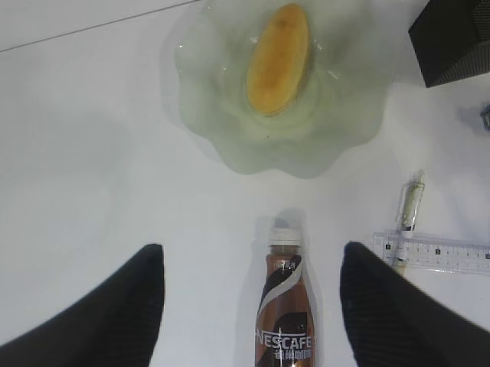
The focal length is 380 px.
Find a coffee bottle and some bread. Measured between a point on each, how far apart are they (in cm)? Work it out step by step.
Coffee bottle: pixel (285, 329), depth ≈ 34.5 cm
Bread: pixel (279, 57), depth ≈ 37.1 cm
Offset in the image plane ≈ 25.6 cm
Depth offset = 37.1 - 34.5 = 2.6 cm
Distance = sqrt(offset in the image plane^2 + depth offset^2) = sqrt(25.6^2 + 2.6^2) = 25.7 cm
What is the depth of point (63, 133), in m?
0.445
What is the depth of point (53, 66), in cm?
45.7
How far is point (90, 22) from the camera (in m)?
0.463
